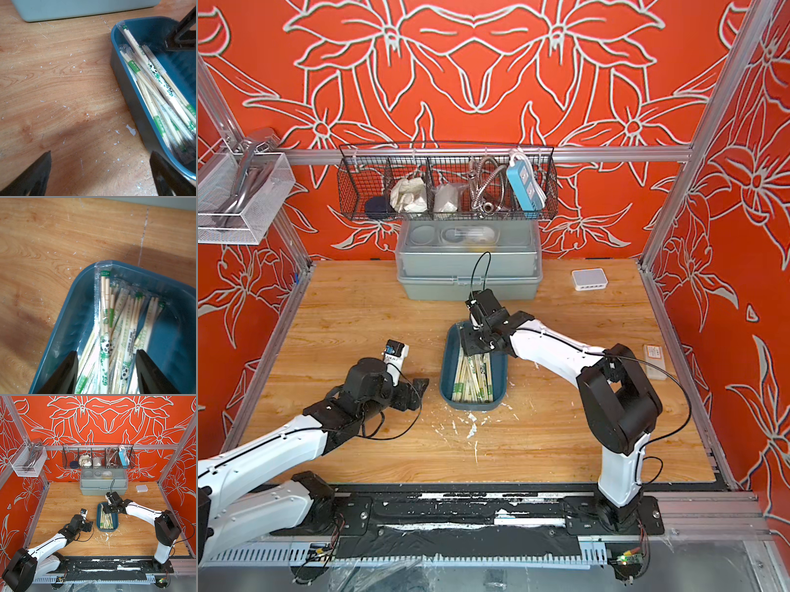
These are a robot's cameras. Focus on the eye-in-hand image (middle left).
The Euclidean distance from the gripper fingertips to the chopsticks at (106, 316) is 7 cm.
